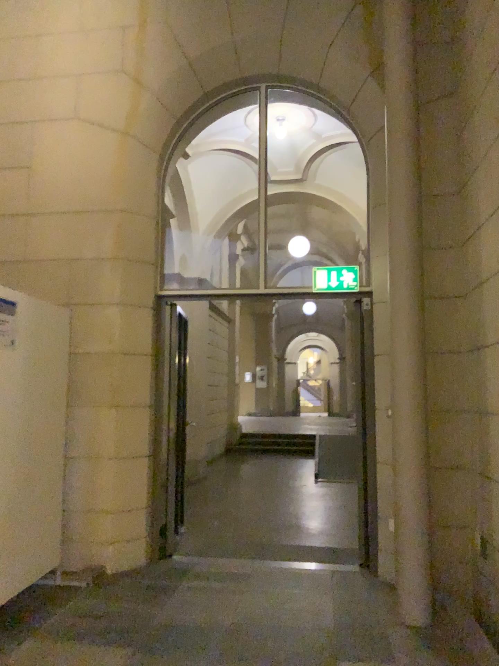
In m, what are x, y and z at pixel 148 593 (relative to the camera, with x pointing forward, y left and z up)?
(3.67, 0.66, -1.77)

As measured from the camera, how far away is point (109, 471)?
14.0ft

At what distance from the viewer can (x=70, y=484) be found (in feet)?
13.5

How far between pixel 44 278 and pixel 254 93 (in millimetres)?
2334

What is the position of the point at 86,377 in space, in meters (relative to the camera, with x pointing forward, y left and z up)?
(4.28, 1.25, -0.40)

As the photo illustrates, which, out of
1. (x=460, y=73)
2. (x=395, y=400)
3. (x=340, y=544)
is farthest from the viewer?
(x=340, y=544)

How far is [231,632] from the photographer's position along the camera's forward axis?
10.2 feet

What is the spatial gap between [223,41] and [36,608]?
14.2ft

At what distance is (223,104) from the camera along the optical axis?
4746mm

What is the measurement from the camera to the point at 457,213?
3.98 m

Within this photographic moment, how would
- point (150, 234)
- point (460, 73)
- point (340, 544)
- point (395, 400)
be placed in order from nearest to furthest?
1. point (395, 400)
2. point (460, 73)
3. point (150, 234)
4. point (340, 544)

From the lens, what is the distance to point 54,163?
460 centimetres

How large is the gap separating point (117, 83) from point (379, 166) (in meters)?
2.27

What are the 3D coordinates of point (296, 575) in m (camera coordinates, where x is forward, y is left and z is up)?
(4.05, -0.35, -1.81)

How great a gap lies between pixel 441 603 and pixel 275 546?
61.3 inches

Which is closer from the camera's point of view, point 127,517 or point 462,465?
point 462,465

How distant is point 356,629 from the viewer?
315 centimetres

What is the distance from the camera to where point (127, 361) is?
14.4 ft

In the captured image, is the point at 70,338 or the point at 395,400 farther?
the point at 70,338

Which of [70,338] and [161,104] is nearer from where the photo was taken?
[70,338]

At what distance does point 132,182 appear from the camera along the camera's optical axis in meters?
4.53

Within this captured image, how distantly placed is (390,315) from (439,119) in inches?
63.4

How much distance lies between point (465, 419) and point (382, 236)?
141 cm
